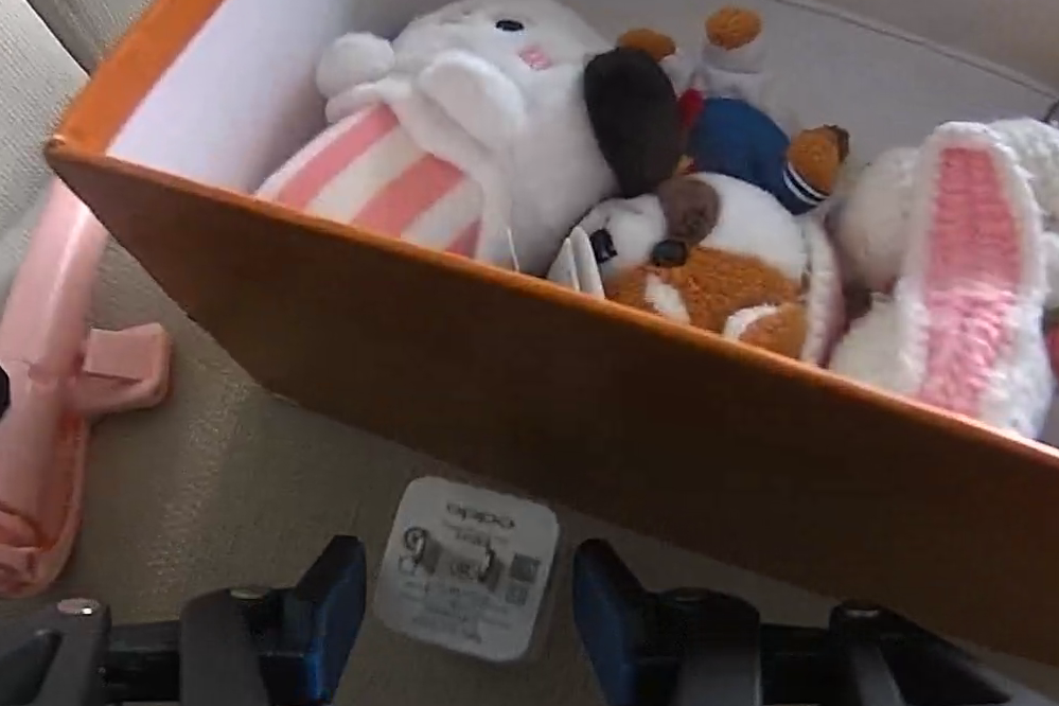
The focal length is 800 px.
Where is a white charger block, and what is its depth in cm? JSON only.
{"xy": [465, 567], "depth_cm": 14.0}
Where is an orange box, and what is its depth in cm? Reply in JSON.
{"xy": [698, 418], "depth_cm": 12.0}
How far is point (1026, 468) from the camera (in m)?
0.088
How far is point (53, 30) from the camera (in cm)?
34.7
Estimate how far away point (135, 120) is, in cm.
14.5
